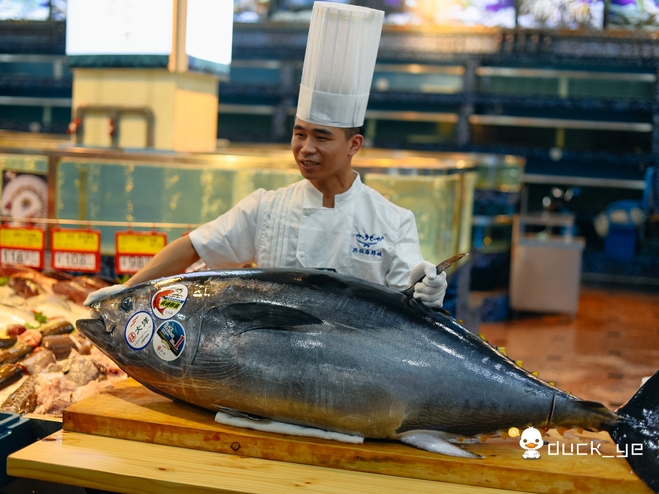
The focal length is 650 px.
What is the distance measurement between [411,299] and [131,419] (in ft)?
2.38

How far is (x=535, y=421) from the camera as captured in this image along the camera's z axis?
1467 millimetres

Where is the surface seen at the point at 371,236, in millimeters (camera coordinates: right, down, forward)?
(123, -30, 1938)

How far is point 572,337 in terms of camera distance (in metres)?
6.47

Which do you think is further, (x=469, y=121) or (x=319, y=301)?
(x=469, y=121)

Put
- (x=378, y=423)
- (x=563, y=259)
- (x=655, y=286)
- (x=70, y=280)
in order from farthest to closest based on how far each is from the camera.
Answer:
(x=655, y=286) → (x=563, y=259) → (x=70, y=280) → (x=378, y=423)

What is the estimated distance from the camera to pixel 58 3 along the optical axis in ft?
21.7

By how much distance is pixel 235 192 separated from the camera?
359 cm

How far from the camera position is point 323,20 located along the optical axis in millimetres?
1919

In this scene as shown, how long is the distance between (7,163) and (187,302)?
8.82 feet

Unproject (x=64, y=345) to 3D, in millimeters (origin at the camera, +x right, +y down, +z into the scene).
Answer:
(-1020, 381, 2491)

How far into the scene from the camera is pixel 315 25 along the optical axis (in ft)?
6.36

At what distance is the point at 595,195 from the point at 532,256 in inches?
160

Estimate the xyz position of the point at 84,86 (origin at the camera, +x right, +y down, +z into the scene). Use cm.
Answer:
(-166, -108, 438)

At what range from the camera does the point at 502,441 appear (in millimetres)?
1565

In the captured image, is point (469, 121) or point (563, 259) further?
point (469, 121)

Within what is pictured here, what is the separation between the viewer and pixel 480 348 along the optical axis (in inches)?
59.4

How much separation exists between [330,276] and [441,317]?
11.4 inches

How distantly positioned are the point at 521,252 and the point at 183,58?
4.56 metres

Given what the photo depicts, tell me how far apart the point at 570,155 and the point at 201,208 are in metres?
8.31

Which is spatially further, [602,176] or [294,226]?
[602,176]

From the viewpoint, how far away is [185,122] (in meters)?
4.42

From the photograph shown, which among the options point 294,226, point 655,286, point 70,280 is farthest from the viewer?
point 655,286
